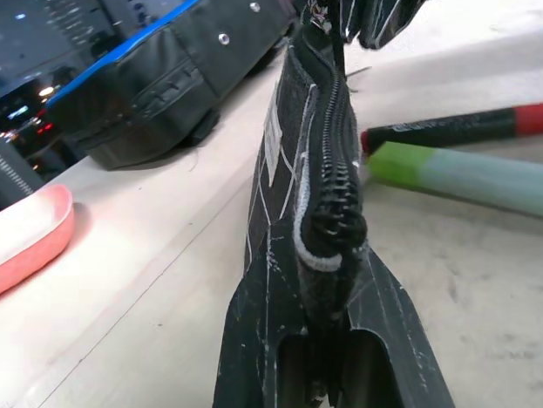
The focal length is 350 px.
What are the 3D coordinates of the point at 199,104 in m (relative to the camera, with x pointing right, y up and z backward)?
(-0.080, 0.110, -0.379)

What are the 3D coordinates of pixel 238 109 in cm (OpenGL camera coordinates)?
(-4.5, 12.8, -46.6)

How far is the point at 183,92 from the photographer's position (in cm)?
36.5

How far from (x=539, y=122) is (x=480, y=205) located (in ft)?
0.232

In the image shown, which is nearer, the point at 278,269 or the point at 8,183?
the point at 278,269

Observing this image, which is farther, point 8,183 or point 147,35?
point 8,183

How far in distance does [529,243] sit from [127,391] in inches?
7.54

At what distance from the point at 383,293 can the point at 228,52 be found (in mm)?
410

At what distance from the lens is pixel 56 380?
0.613 ft

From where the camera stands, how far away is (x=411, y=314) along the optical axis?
6.4cm

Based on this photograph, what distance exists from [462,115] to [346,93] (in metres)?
0.159

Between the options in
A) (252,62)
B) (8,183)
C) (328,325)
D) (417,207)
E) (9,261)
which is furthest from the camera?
(8,183)

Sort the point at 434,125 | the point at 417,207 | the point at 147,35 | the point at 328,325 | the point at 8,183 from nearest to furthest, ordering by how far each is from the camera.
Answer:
1. the point at 328,325
2. the point at 417,207
3. the point at 434,125
4. the point at 147,35
5. the point at 8,183

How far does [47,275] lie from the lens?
29.6 cm

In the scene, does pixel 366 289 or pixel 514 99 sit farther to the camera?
pixel 514 99

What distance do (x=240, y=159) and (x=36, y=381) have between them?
226 mm

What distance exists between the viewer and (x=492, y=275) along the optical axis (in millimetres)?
135

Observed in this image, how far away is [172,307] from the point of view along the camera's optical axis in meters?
0.199

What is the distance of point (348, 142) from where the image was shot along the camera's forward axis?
7.6cm

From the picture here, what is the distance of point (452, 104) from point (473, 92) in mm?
18

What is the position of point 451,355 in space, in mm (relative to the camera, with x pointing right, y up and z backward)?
(63, -53, -117)

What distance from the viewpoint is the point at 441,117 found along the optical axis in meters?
0.221

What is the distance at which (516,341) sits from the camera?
0.112 m
